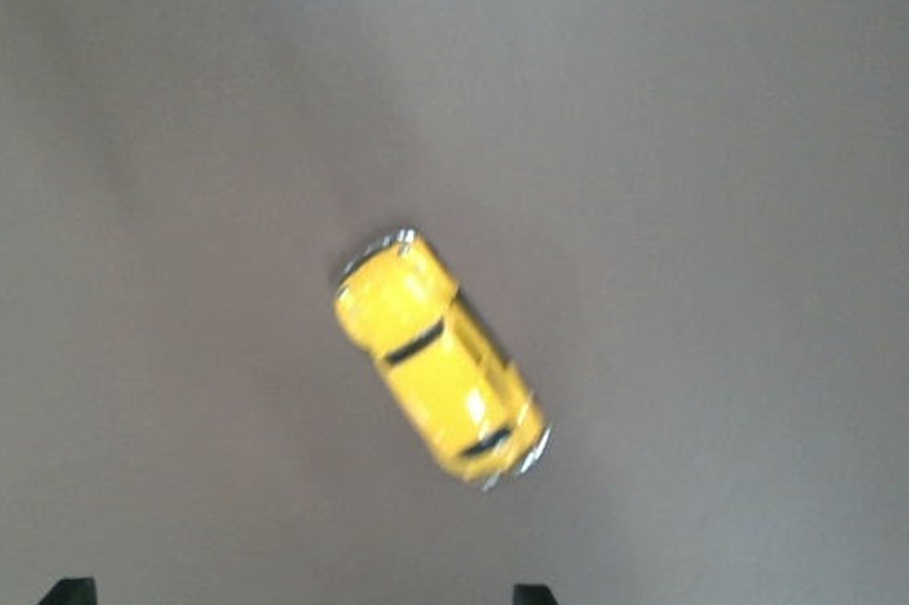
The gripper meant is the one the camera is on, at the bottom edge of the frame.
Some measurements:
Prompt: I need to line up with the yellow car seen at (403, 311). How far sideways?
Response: right 3.0 cm

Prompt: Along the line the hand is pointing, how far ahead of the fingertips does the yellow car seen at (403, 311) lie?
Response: around 11.9 cm

